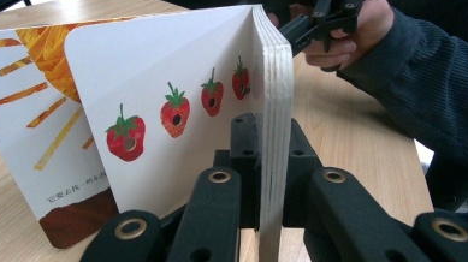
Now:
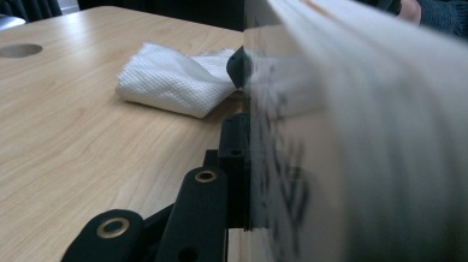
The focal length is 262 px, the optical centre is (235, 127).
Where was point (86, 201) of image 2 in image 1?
hidden
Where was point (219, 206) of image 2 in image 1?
on the gripper
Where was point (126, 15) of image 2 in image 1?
out of view
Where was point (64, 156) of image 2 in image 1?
hidden
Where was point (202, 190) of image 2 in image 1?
on the gripper
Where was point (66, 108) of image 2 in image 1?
hidden
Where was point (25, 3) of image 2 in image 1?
out of view
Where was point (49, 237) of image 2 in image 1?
hidden
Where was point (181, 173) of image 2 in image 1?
[197, 153]
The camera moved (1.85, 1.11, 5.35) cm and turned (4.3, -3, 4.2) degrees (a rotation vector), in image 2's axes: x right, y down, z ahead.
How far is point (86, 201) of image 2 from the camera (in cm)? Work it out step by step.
Match in image 1: hidden, so can't triangulate
Depth ≈ 16.3 cm
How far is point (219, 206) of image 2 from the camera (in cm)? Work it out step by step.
Match in image 1: it moves with the camera, so can't triangulate
Depth ≈ 6.8 cm
